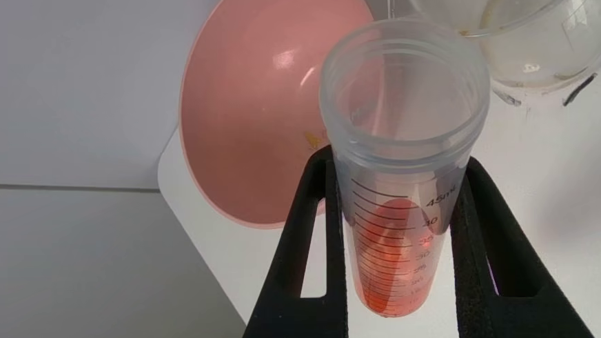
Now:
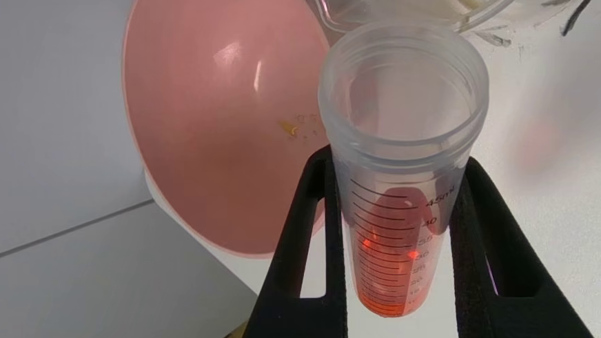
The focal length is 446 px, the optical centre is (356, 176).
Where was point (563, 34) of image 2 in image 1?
[564, 104]
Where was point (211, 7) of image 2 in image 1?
[283, 19]
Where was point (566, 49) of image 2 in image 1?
[565, 116]
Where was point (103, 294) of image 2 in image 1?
[73, 267]
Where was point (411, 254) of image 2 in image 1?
moved
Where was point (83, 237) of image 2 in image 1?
[82, 199]
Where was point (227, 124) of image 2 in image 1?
[260, 121]
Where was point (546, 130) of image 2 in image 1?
[537, 180]
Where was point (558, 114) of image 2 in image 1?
[549, 168]
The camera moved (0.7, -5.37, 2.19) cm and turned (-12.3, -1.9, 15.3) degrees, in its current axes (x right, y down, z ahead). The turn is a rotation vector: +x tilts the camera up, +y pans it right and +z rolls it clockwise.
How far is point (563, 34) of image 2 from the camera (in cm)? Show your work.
Same point in image 1: (564, 104)
Lens distortion: small
With the camera's turn undone = (564, 104) rotated by (12.3, 1.9, -15.3) degrees = (556, -62)
Parallax in y = -62 - 34 = -96 px
Pixels from centre = -62 - 176 = -238 px
Depth = (focal length * move down - pixels from centre * move ahead) / parallax = (446 * (-5.37) - (-238) * 2.19) / (-96) = (-2395.02 - (-521.22)) / (-96) = -1873.8 / (-96) = 19.5 cm
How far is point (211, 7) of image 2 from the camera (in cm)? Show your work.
Same point in image 1: (283, 19)
Lens distortion: small
With the camera's turn undone = (283, 19) rotated by (12.3, 1.9, -15.3) degrees = (235, -70)
Parallax in y = -70 - 7 = -77 px
Pixels from centre = -70 - 176 = -246 px
Depth = (focal length * move down - pixels from centre * move ahead) / parallax = (446 * (-5.37) - (-246) * 2.19) / (-77) = (-2395.02 - (-538.74)) / (-77) = -1856.28 / (-77) = 24.1 cm
